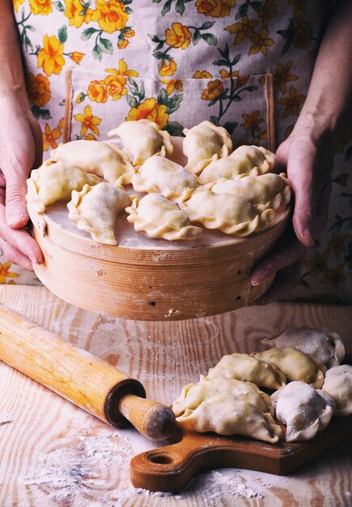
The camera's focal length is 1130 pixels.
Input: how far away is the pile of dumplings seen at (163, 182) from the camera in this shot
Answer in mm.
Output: 992
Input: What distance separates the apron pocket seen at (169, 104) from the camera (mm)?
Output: 1133
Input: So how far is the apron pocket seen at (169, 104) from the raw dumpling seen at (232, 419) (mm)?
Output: 363
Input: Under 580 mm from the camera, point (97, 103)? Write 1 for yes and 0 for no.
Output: 0
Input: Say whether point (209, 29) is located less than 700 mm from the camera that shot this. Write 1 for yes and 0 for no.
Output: 0
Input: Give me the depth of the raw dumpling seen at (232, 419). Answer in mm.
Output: 911
